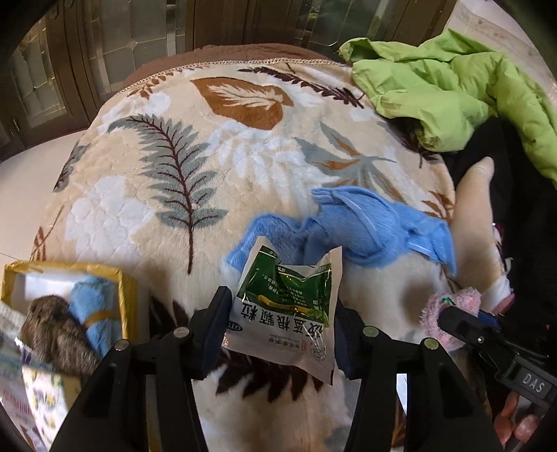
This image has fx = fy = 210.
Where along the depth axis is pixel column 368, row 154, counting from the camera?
It's 245 mm away.

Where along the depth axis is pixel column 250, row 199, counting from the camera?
It's 180 mm away.

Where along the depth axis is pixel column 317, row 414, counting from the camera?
It's 117 mm away.

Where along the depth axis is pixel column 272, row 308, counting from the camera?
It's 100 mm away.

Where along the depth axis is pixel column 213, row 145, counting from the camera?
It's 197 mm away.

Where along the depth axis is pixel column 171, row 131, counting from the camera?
It's 198 mm away.

